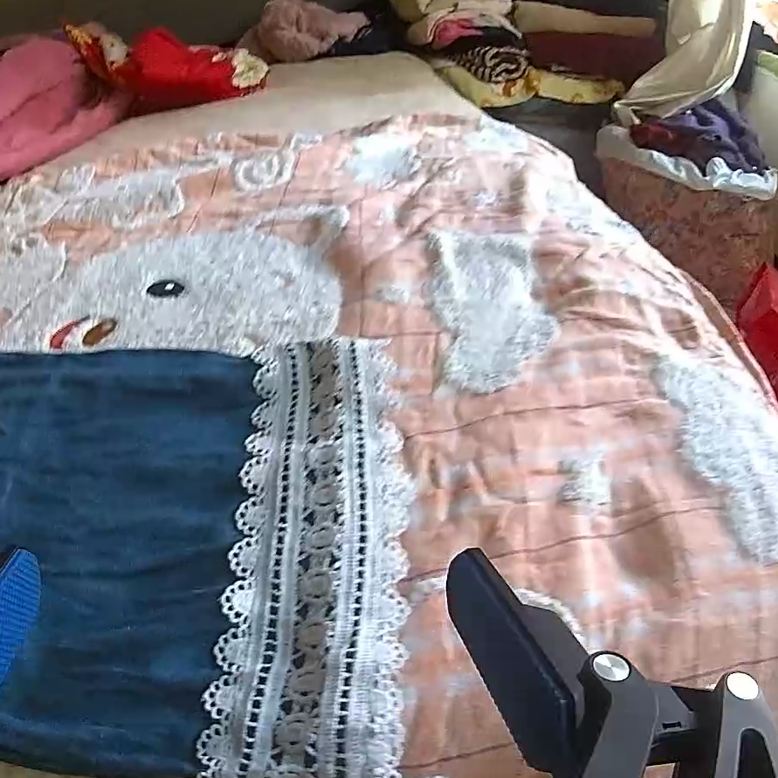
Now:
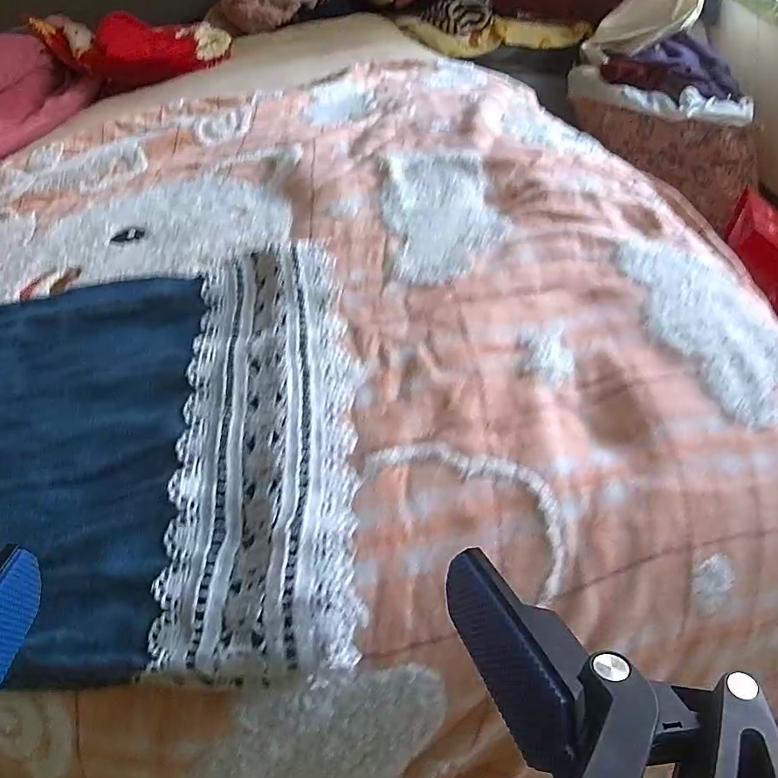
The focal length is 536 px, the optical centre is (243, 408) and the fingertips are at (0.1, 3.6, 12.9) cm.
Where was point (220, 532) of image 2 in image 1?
[272, 650]
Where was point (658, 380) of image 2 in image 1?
[686, 512]
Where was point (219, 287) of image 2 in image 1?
[273, 378]
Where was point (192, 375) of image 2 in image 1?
[246, 478]
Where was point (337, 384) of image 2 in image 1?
[392, 505]
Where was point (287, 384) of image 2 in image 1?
[345, 503]
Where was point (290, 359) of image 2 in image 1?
[348, 475]
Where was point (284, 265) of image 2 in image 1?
[342, 365]
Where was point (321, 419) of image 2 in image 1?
[376, 543]
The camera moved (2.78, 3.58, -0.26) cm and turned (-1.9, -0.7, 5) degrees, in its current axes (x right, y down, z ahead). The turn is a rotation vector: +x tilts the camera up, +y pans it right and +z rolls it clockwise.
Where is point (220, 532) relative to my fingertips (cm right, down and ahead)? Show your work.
Same point in image 1: (272, 650)
Lens distortion: too large to triangulate
Depth ≈ 18.2 cm
Right of the camera = (x − centre x) × depth / focal length = (220 − 243) × 18.2 / 536 = -0.8 cm
Down from the camera = (y − centre y) × depth / focal length = (532 − 408) × 18.2 / 536 = 4.2 cm
From the fingertips = (right, down, depth) − fingertips = (-0.8, 4.2, 18.2) − (0.1, 3.6, 12.9) = (-0.9, 0.6, 5.3) cm
Between the fingers? no
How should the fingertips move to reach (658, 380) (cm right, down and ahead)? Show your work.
Same point in image 1: (686, 512)
Lens distortion: too large to triangulate
Depth ≈ 18.0 cm
Right of the camera ≈ 18.0 cm
Down from the camera ≈ -1.2 cm
From the fingertips = (right, down, depth) − fingertips = (18.0, -1.2, 18.0) − (0.1, 3.6, 12.9) = (17.9, -4.8, 5.1) cm
Between the fingers? no
